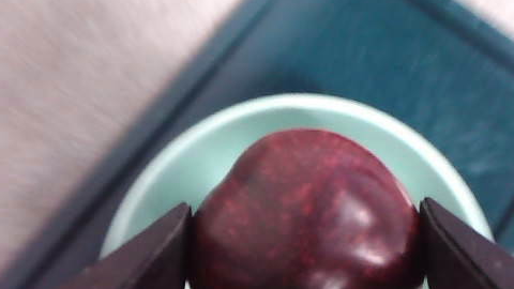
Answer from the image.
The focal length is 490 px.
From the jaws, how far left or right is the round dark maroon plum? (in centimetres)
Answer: 0.1 cm left.
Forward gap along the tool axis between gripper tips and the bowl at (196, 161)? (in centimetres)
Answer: 4.3 cm.
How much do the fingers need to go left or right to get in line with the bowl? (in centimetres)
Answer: 3.9 cm left.
